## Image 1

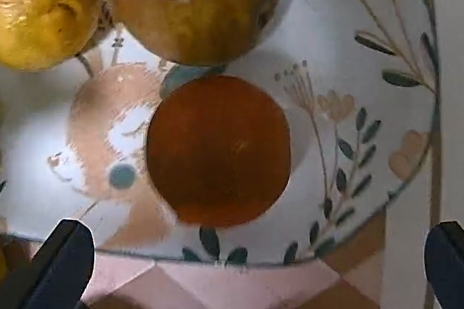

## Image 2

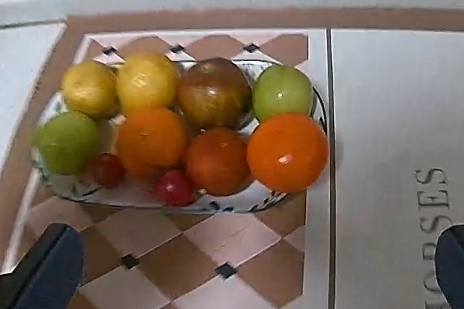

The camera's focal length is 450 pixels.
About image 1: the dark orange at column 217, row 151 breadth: 5 cm
